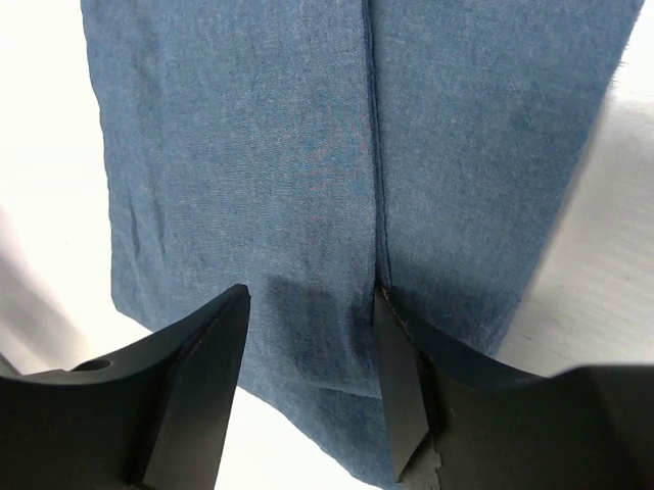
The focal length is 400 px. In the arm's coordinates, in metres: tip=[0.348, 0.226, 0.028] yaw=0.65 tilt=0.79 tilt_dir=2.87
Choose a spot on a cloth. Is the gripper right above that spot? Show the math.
Cloth: pixel (308, 152)
Going straight down, the gripper lands at: (323, 287)
Offset right in the image ≈ -0.007 m
Offset up in the image ≈ 0.052 m
Image right, in the arm's axes = (cos(yaw), sin(yaw)) = (cos(0.65), sin(0.65)) = (0.796, 0.605)
Image up, in the arm's axes = (-sin(yaw), cos(yaw)) = (-0.605, 0.796)
Move = offset right * image right + offset up * image up = -0.007 * (0.796, 0.605) + 0.052 * (-0.605, 0.796) = (-0.037, 0.037) m
New position = tip + move = (0.348, 0.226) + (-0.037, 0.037) = (0.311, 0.263) m
Length of the move = sqrt((-0.037)^2 + 0.037^2) = 0.052 m
Lined up (within 0.02 m)? 0.052 >= 0.02, so no
